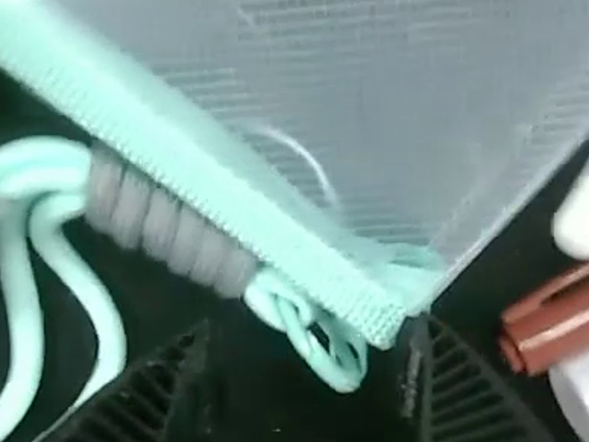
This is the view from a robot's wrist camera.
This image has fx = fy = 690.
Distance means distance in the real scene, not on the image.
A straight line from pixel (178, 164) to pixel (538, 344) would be 0.081 m long.
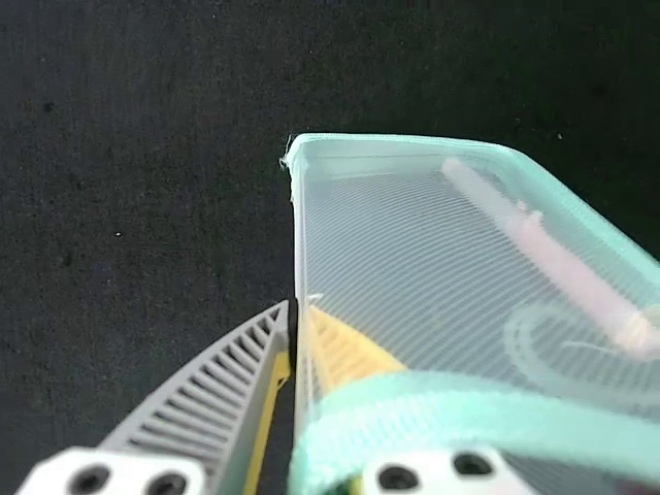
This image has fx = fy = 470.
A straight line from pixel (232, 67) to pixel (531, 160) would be 0.148 m long.
